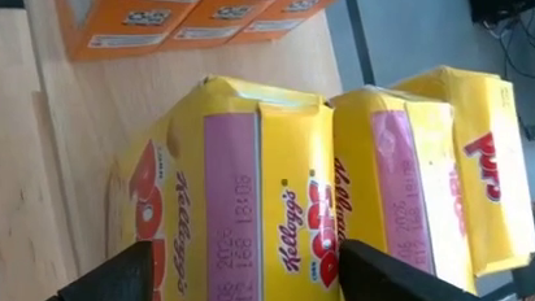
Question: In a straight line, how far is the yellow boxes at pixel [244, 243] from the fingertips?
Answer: 1.6 centimeters

